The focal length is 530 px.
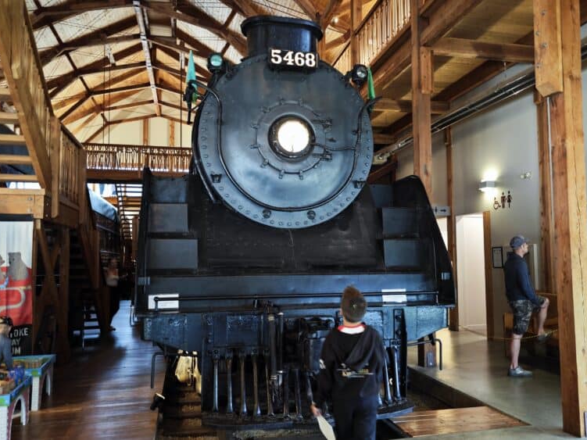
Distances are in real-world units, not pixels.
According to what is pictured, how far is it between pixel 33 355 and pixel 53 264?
128cm

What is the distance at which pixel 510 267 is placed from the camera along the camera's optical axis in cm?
519

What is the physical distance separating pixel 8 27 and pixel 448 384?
15.4 feet

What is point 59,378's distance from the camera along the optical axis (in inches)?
212

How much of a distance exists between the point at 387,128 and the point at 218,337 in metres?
8.86

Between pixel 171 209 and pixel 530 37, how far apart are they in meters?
5.43

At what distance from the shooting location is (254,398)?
3.10 metres

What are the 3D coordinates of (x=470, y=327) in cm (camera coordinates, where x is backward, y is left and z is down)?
(-868, -298, 180)

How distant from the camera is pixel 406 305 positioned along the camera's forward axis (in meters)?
3.45

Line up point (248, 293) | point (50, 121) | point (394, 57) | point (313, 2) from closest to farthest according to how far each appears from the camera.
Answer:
point (248, 293), point (50, 121), point (394, 57), point (313, 2)

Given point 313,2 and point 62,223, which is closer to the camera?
point 62,223

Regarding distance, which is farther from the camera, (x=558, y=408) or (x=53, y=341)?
(x=53, y=341)

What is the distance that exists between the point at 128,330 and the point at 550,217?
7049 mm

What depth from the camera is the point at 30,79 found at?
4.76 m

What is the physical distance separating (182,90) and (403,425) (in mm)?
16133

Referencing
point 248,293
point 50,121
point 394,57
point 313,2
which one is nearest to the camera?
point 248,293

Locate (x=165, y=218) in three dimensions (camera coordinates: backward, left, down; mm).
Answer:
(-3604, 856, -10)

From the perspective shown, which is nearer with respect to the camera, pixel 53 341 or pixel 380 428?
pixel 380 428

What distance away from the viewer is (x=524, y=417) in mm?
3664

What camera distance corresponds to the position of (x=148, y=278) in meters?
3.29

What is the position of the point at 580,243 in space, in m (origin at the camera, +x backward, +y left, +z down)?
(-3.31, -1.87, 0.15)

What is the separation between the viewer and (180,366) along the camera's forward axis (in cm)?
576

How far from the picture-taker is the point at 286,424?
3045 millimetres
